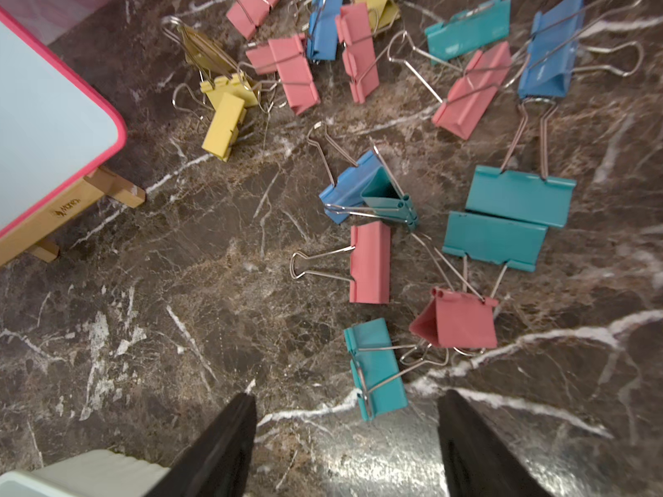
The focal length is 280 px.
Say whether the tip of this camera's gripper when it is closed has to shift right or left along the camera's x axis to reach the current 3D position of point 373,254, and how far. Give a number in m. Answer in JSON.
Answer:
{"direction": "right", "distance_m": 0.024}

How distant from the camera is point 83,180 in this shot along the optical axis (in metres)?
0.254

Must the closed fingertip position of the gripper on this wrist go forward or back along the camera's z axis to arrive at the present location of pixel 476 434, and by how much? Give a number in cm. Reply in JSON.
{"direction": "back", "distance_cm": 2.3}

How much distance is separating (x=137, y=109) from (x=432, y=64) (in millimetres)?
337

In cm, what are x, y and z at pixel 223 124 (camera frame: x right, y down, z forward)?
(-9.4, -10.2, 24.9)

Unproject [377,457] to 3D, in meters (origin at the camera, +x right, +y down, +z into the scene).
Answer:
(0.030, 0.127, 0.180)

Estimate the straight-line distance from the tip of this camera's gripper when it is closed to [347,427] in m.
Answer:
0.115

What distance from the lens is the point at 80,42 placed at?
1.395ft

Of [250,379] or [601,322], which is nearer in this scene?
[601,322]

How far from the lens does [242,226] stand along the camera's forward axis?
253 mm

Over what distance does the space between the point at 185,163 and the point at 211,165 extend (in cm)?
3.8

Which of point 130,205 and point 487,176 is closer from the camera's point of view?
point 487,176

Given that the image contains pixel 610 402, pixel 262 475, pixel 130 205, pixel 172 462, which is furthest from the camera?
pixel 130 205

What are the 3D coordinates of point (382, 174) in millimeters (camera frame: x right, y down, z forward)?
(30, -40, 160)

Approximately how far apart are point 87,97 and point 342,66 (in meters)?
0.204

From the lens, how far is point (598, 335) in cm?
14.5

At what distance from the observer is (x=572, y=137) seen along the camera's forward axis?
0.538 ft

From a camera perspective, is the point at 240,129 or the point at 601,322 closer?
the point at 601,322

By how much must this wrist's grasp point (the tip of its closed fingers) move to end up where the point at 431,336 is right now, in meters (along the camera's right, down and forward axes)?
(0.048, -0.008, 0.048)

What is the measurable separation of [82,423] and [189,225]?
22.3 centimetres

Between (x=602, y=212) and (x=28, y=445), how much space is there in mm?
570

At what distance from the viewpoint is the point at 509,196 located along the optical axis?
0.518 ft

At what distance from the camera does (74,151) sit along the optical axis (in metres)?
0.256

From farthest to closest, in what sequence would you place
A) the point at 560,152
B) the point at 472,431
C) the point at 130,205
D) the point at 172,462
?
the point at 130,205 > the point at 172,462 > the point at 560,152 > the point at 472,431

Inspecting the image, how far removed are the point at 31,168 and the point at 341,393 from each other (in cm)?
33.4

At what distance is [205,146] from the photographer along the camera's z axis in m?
0.249

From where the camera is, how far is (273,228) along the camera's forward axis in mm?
239
